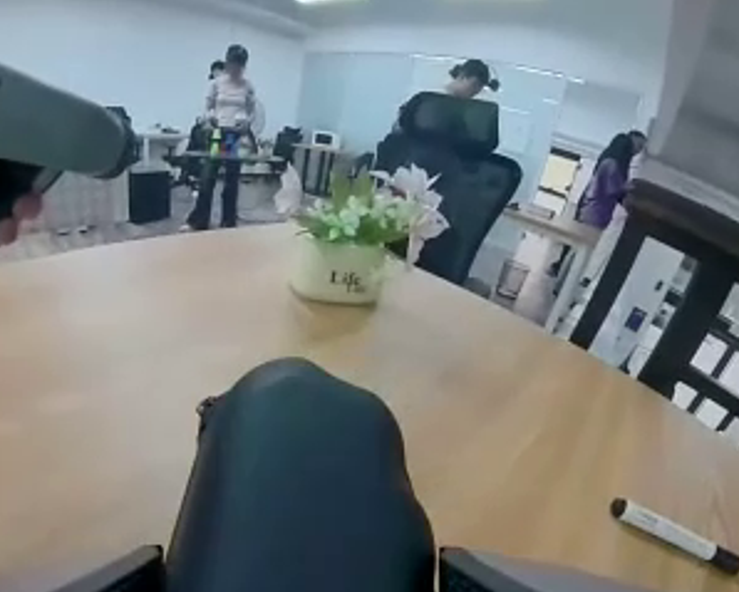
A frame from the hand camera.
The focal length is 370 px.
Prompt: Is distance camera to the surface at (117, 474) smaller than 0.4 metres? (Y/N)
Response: Y.

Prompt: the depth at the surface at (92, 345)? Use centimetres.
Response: Maybe 28.4 centimetres.

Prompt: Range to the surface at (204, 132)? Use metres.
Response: Approximately 2.908 metres.

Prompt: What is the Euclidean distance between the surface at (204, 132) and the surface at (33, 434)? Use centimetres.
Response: Around 331.2 centimetres, point to point.

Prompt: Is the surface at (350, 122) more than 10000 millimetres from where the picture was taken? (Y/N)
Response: N.

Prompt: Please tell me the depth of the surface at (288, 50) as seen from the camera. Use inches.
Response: 224.7 inches.

